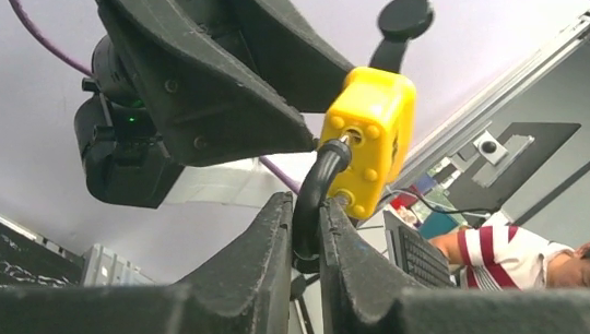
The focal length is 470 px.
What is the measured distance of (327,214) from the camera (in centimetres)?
12.1

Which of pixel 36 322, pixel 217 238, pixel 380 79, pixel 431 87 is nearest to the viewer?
pixel 36 322

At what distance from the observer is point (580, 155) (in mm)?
2967

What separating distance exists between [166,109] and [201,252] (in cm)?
72.3

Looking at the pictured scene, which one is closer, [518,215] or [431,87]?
[431,87]

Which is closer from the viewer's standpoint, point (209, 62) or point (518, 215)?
point (209, 62)

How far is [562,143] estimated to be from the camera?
0.701 meters

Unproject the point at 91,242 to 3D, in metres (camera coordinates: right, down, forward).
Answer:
(-0.353, 0.131, 0.836)

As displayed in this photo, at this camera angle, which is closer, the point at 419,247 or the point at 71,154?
the point at 71,154

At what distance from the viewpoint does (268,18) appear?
21.7 centimetres

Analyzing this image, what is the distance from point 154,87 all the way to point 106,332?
186 millimetres

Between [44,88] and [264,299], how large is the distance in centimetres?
71.5

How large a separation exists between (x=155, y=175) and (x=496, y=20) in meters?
0.669

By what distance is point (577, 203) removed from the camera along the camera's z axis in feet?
9.186

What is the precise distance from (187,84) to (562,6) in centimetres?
80.6

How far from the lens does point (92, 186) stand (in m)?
0.325

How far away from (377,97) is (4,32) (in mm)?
645

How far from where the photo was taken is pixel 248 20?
0.229m

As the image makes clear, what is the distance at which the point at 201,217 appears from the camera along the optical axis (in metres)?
0.858

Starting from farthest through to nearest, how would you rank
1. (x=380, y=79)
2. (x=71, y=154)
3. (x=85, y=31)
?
(x=71, y=154) > (x=85, y=31) > (x=380, y=79)

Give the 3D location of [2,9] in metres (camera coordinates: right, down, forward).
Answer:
(-0.381, -0.206, 0.616)

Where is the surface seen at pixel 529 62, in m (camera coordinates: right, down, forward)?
(0.417, -0.185, 0.813)

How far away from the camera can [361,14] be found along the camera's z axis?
71.5 cm
